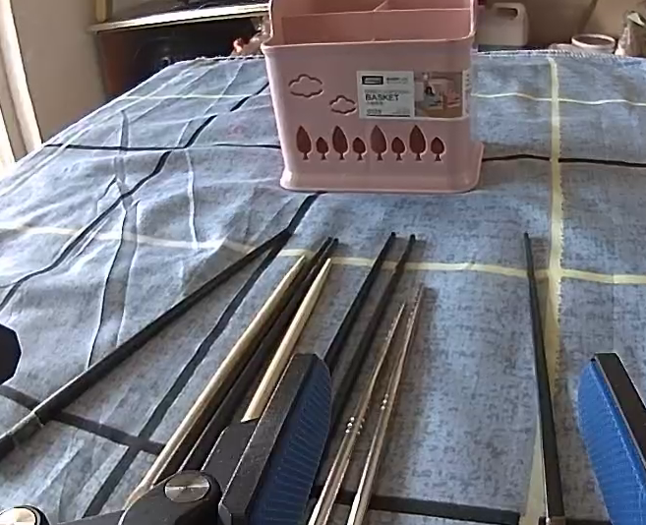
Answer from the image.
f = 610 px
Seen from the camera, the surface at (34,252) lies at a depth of 42.4 cm.
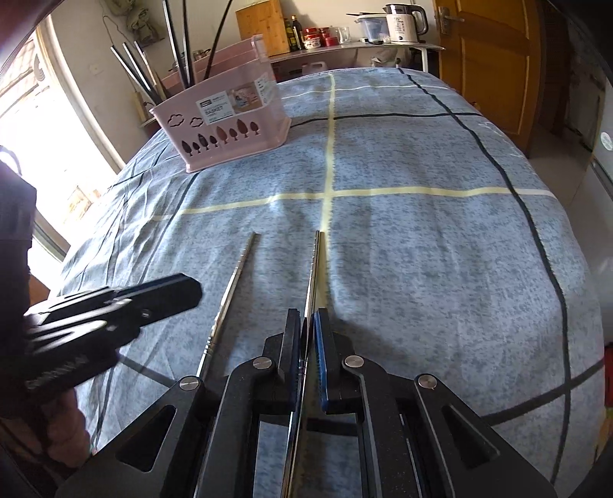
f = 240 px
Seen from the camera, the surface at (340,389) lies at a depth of 6.9 cm.
